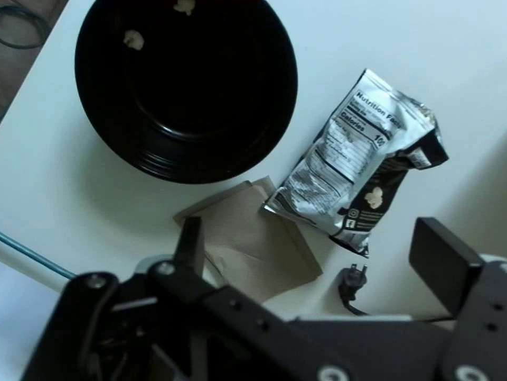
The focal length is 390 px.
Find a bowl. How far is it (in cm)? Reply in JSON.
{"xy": [210, 80], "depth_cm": 36.2}
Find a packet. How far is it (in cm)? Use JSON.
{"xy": [337, 154], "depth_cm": 35.6}
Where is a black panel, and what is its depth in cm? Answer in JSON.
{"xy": [387, 185], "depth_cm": 36.5}
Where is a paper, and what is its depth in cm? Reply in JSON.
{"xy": [258, 243], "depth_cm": 46.4}
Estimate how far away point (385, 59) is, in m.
0.35
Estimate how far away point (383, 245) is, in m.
0.46
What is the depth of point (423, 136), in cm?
31.4
